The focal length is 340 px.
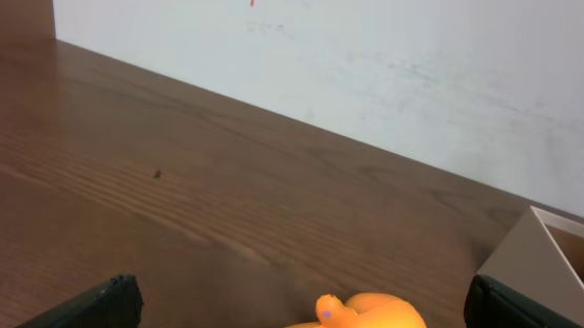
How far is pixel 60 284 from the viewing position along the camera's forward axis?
25.1 centimetres

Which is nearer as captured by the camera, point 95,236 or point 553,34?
point 95,236

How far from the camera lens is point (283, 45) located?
0.57 metres

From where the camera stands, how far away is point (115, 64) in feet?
2.04

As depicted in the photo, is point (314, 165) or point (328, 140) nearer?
point (314, 165)

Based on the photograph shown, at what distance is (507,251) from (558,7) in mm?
358

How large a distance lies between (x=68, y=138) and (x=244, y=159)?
208 millimetres

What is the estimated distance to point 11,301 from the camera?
23.2 cm

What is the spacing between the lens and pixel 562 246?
346mm

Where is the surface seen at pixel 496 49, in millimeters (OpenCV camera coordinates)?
(304, -170, 504)

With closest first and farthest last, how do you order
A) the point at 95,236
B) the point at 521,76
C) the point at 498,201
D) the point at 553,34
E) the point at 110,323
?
the point at 110,323 → the point at 95,236 → the point at 553,34 → the point at 521,76 → the point at 498,201

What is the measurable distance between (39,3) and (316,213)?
60.0 centimetres

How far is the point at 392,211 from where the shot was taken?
45.3 cm

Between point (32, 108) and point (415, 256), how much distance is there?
1.652ft

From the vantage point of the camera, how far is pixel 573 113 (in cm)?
52.3

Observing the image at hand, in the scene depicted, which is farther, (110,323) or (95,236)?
(95,236)

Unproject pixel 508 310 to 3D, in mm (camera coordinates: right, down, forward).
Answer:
(50, 34, 76)

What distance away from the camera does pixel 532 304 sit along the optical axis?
74 millimetres

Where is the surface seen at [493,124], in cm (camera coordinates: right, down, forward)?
(33.1, -6.4, 55.6)

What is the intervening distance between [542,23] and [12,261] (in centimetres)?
66.2

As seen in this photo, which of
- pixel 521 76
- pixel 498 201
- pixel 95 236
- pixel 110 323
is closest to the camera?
pixel 110 323

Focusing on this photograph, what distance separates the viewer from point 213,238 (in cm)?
33.0

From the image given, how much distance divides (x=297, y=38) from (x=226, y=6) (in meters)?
0.12
